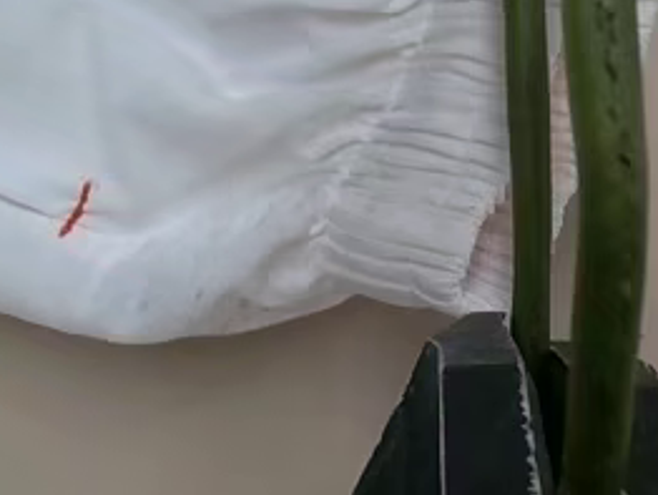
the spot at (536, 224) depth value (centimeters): 8.9
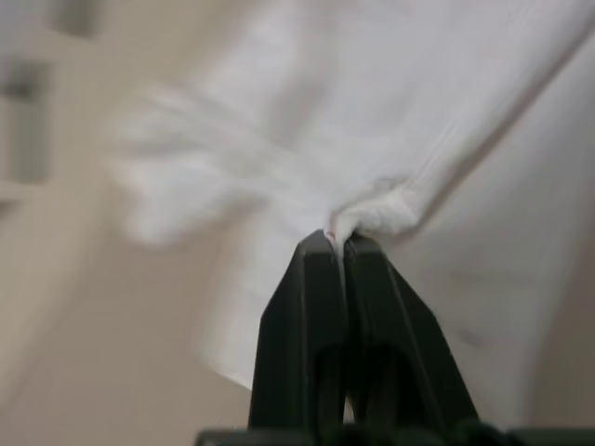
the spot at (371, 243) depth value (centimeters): 8.1
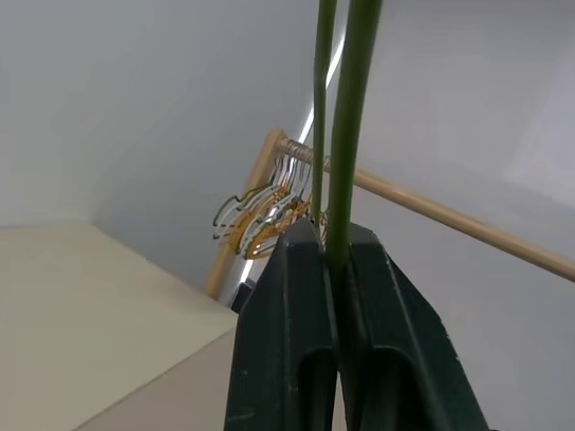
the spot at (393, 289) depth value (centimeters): 6.8
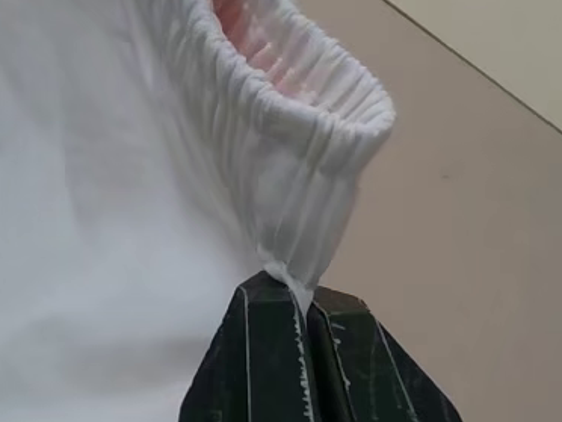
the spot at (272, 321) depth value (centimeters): 7.1
